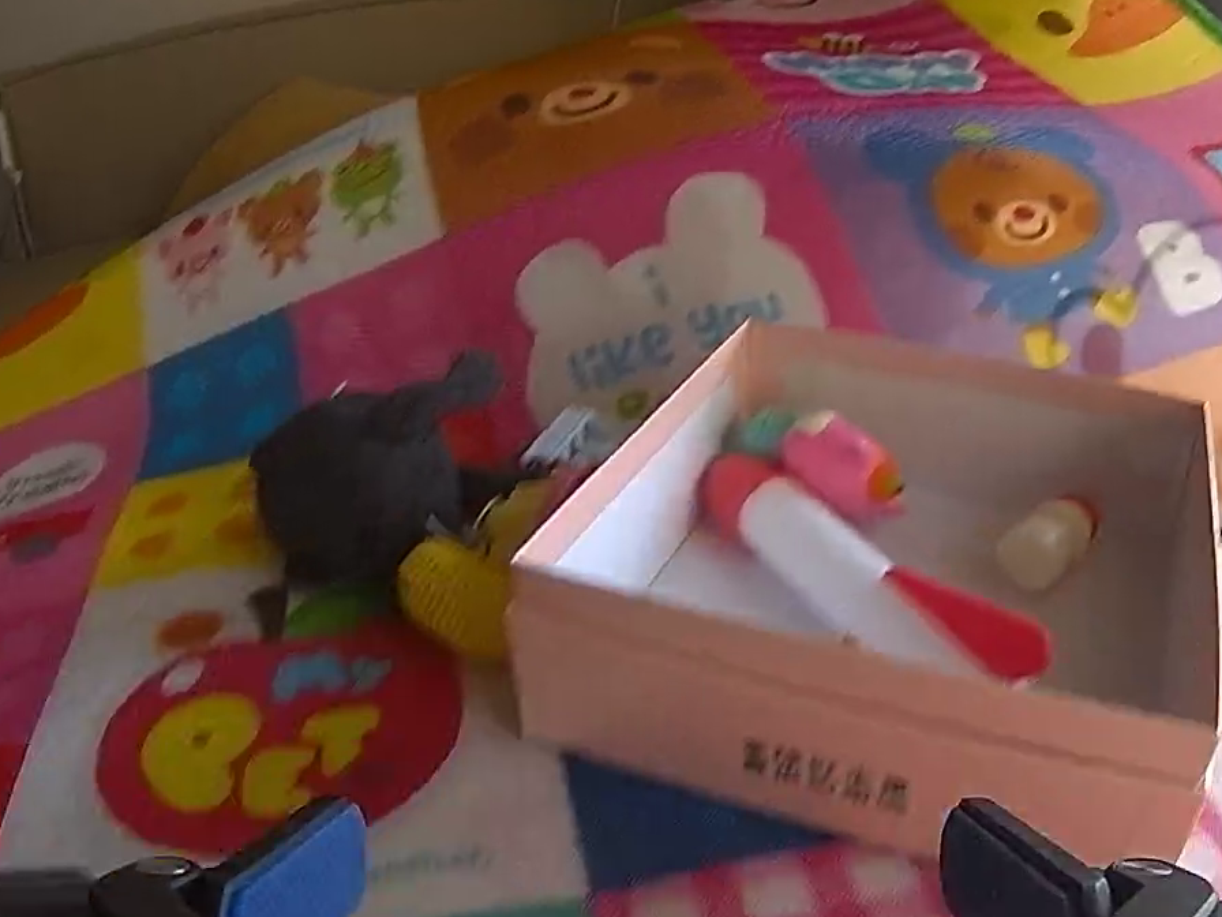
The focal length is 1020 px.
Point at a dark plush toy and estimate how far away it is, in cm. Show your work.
Pixel: (358, 476)
Endpoints: (362, 392), (413, 546)
Size in pixels = sqrt((413 - 362)^2 + (546 - 392)^2) = 162 px
Actual size: about 6.1 cm
Depth = focal length * actual size / size in pixels = 1020 * 6.1 / 162 = 38.4 cm
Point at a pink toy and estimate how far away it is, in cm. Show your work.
Pixel: (835, 457)
Endpoints: (792, 425), (898, 510)
Size in pixels = sqrt((898 - 792)^2 + (510 - 425)^2) = 136 px
Actual size: about 5.1 cm
Depth = focal length * actual size / size in pixels = 1020 * 5.1 / 136 = 38.2 cm
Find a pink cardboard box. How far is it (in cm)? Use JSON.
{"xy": [660, 655], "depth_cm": 26.8}
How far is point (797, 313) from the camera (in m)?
0.473
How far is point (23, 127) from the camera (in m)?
1.179
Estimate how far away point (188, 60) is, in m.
1.115
